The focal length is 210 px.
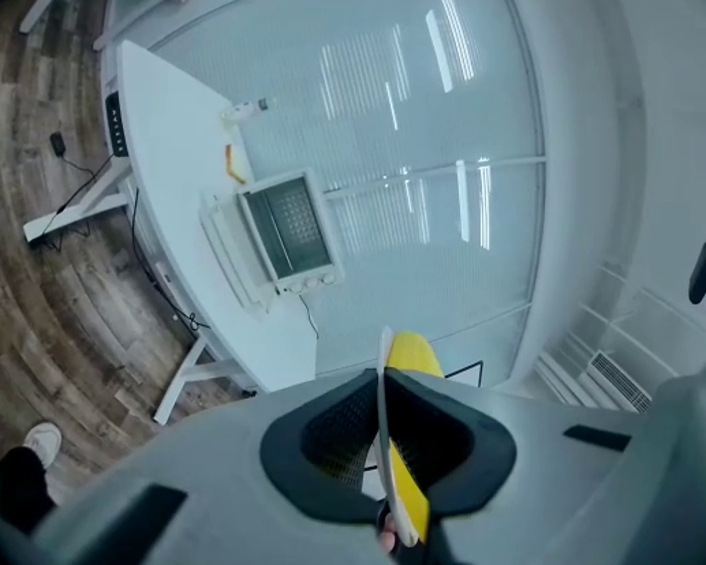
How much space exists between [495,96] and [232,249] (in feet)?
4.27

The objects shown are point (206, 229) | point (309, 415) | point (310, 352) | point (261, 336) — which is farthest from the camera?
point (310, 352)

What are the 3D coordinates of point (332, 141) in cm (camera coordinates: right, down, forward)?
(-9.5, -58.6, 74.9)

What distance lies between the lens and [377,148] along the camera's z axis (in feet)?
2.53

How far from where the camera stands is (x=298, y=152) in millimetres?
762

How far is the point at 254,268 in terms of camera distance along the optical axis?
665mm

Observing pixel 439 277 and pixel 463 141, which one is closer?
pixel 463 141

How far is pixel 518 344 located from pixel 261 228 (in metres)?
2.14

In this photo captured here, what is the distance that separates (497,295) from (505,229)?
18.41 inches

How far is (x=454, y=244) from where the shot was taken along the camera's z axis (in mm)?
1013

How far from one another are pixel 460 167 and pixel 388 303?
81.5 centimetres

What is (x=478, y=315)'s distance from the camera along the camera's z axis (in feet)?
4.17

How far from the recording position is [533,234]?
1.01 metres

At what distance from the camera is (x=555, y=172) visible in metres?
0.81

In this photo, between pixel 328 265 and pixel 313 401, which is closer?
pixel 313 401

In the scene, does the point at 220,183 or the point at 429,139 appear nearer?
the point at 220,183

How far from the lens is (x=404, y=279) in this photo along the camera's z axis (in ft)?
3.57

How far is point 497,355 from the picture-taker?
5.019 ft

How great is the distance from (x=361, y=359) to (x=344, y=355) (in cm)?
11.9

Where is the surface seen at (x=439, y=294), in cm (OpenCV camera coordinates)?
(50.7, 7.3, 115.5)

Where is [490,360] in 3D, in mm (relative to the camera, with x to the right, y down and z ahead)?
(1210, 724, 1555)

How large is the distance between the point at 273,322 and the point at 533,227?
1.51 metres

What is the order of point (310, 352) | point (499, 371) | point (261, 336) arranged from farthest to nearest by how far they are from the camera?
point (499, 371) > point (310, 352) > point (261, 336)
